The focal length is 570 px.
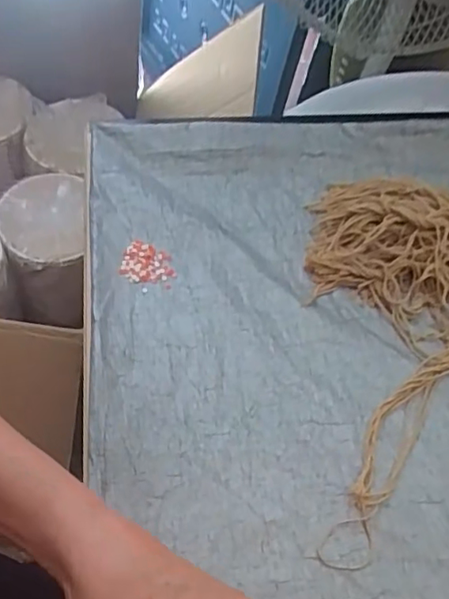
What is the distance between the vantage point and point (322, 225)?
603mm

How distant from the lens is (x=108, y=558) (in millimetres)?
224

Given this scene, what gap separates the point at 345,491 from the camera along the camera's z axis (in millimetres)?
445

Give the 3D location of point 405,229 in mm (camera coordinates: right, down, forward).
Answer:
(160, -55, 584)

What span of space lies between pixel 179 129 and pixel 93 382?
0.992ft

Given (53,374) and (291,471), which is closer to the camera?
(291,471)

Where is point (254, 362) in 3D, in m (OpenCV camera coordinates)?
(0.024, 0.058, 0.509)

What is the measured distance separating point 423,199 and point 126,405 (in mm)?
343

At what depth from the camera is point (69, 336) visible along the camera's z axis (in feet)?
2.326

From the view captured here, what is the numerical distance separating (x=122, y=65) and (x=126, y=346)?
0.925 metres

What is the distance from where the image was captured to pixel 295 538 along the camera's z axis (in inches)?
16.52

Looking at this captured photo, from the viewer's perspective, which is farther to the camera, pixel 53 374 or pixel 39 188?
pixel 39 188

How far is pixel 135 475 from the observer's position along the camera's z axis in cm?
42.6

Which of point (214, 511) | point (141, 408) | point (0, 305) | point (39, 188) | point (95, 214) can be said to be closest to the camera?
point (214, 511)

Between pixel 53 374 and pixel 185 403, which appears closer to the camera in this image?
pixel 185 403

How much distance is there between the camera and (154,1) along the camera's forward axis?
178.6cm

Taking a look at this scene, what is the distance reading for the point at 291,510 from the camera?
1.418ft

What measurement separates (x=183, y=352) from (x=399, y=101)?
0.441 m

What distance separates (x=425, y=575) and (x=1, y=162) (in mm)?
788

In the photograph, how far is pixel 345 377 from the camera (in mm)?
514

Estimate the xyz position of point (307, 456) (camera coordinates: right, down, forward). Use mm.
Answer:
(67, 129, 462)

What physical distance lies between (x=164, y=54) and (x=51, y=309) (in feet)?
4.050

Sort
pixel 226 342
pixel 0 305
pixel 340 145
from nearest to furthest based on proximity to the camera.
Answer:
1. pixel 226 342
2. pixel 340 145
3. pixel 0 305
